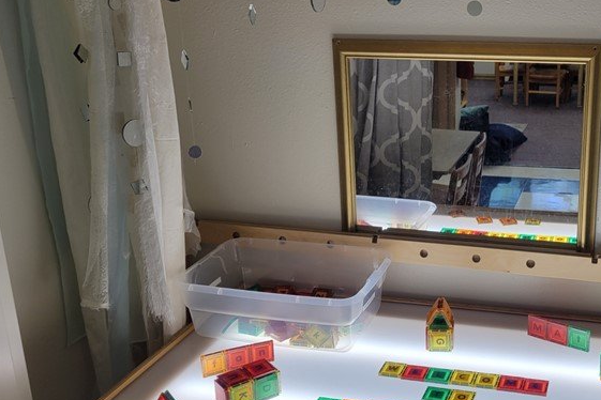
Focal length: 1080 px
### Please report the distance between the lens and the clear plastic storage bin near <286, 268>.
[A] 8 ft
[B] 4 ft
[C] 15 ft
A

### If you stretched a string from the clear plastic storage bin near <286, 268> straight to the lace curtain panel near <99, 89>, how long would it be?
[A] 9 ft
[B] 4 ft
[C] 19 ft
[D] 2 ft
D

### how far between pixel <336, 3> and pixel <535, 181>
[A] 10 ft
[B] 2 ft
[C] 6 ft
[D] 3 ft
B

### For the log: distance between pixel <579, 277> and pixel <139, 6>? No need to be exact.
3 ft.

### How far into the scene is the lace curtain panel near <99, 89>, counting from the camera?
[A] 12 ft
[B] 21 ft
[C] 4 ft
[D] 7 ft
D

